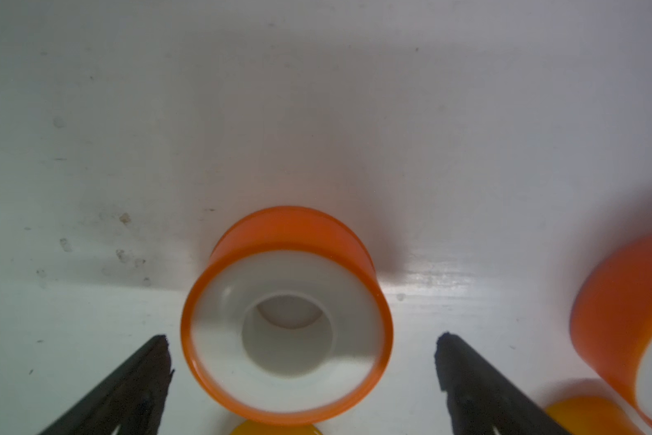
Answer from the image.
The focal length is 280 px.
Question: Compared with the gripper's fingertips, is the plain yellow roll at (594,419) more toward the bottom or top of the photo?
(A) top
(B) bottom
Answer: (B)

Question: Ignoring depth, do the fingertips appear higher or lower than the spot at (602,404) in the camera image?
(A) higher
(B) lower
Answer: (A)

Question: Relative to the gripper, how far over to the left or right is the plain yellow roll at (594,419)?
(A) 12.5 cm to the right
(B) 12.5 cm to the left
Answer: (A)

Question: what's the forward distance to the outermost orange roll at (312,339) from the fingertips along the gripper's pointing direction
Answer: 0.6 cm

